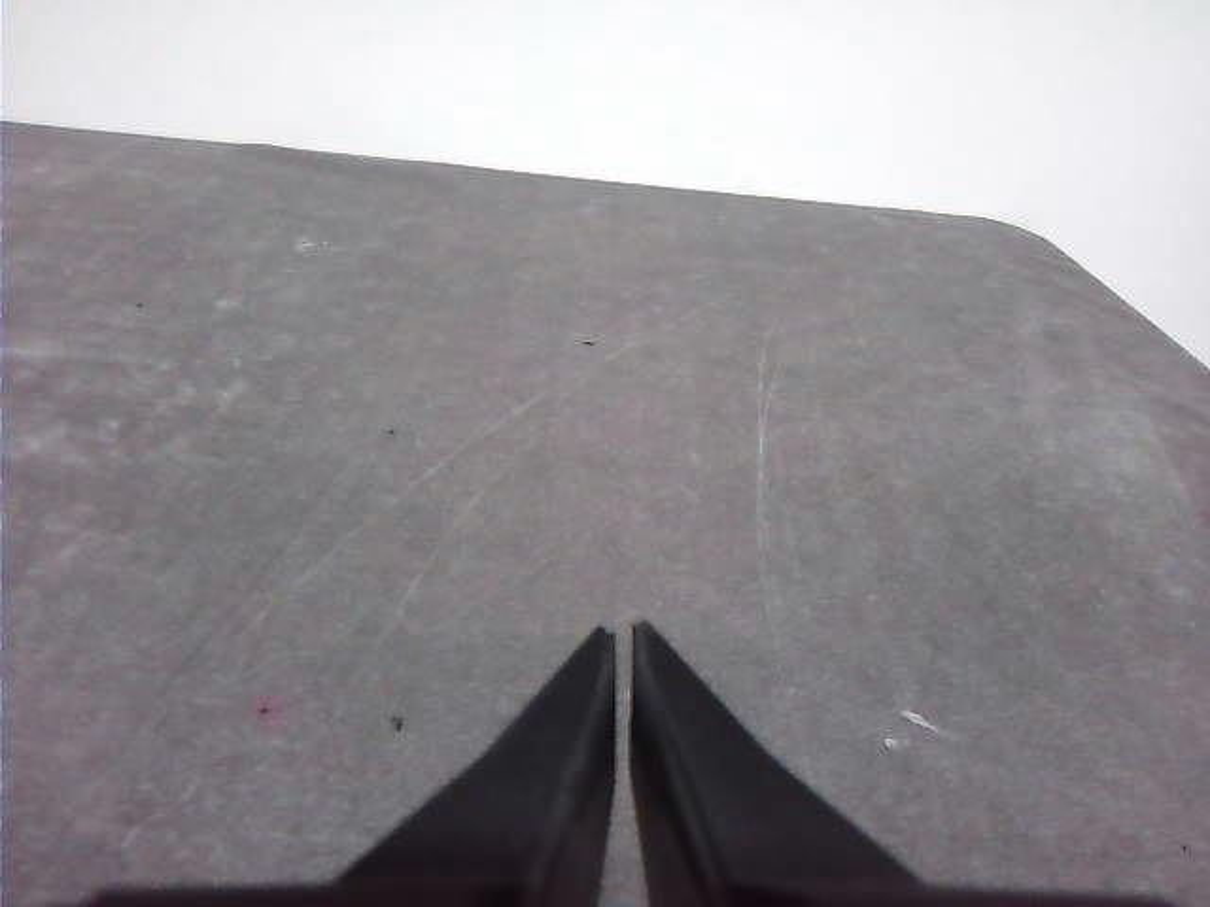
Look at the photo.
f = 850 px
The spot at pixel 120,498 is 0 mm above the tabletop.
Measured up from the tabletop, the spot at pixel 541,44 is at 95 mm.
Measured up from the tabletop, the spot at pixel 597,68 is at 84 mm.
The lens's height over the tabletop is 206 mm.
